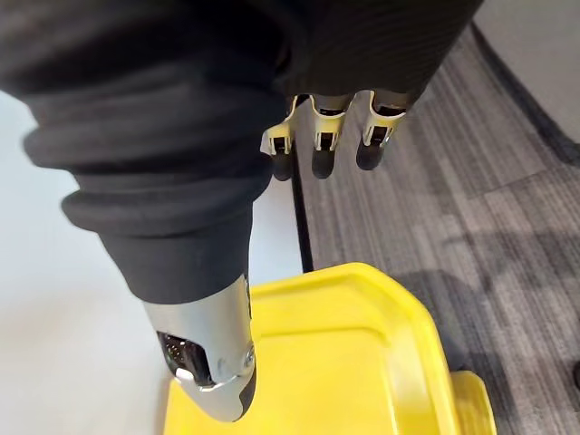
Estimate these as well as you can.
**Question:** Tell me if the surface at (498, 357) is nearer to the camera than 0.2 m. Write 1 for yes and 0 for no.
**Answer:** 0

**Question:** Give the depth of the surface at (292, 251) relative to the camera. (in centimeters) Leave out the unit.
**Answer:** 73.1

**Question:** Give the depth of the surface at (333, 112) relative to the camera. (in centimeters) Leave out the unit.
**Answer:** 12.7

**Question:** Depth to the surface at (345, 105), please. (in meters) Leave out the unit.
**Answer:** 0.125

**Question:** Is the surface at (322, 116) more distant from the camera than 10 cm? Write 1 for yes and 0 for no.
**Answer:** 1

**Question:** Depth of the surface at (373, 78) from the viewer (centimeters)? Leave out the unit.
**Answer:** 6.8

